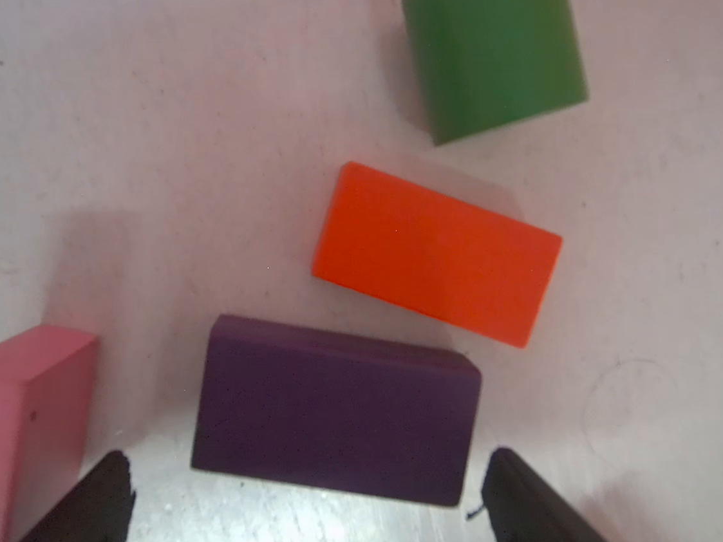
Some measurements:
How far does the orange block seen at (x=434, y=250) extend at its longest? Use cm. 5.2 centimetres end to end.
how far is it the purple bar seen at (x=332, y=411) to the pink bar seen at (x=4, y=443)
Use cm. 6.4 centimetres or so.
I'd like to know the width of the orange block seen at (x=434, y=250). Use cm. 2.5 centimetres, roughly.
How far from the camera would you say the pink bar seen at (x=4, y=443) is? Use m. It's about 0.079 metres away.
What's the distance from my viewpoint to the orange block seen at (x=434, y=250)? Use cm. Maybe 9.6 centimetres.
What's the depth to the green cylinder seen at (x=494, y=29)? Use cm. Around 7.8 centimetres.
